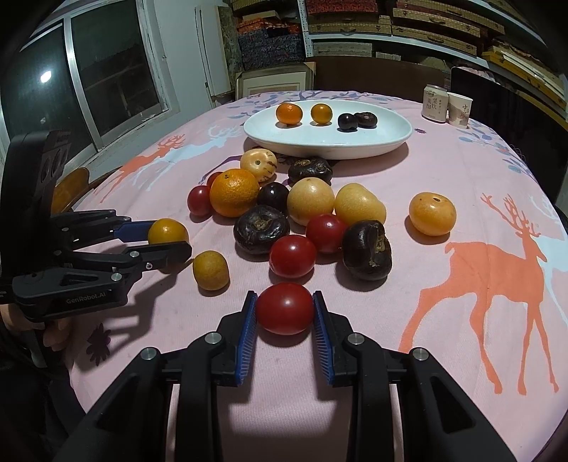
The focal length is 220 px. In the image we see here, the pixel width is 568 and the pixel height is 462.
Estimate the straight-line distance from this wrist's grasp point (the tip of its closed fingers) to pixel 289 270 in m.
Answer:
0.02

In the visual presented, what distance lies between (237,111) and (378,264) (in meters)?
0.57

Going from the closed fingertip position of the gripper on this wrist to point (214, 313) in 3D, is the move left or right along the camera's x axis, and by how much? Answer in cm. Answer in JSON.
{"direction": "left", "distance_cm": 4.9}

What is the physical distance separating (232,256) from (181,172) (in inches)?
8.05

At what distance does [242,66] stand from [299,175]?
1.86 metres

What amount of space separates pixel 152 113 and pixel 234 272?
1.55 metres

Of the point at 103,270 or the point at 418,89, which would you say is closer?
the point at 103,270

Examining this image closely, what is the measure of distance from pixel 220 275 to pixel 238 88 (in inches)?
70.09

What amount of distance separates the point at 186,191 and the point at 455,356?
1.031 ft

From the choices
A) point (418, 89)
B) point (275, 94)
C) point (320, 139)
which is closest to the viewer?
point (320, 139)

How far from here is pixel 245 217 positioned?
0.17m

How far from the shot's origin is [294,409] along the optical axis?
90mm

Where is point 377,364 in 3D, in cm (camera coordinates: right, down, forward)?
(3.2, 4.2, 6.2)

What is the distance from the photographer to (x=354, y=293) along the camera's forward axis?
136 mm

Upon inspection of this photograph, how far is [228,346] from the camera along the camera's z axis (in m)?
0.08

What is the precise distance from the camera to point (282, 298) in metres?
0.11

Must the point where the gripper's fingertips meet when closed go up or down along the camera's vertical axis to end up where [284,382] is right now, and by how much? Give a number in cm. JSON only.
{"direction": "down", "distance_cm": 4.0}

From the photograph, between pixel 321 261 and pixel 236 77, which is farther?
pixel 236 77

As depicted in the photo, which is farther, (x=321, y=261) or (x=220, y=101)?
(x=220, y=101)

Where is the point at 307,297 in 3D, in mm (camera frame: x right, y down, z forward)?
(11, 29, 112)

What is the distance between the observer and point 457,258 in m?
0.14

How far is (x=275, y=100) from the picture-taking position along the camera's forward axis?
0.54m

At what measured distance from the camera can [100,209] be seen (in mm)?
264

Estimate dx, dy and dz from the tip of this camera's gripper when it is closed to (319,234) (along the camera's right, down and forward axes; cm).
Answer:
(2.2, -4.2, 1.8)

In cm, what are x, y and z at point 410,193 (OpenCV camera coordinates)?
(13.1, -5.1, 19.7)

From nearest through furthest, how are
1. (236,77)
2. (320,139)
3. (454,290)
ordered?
(454,290)
(320,139)
(236,77)

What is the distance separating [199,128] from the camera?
436 mm
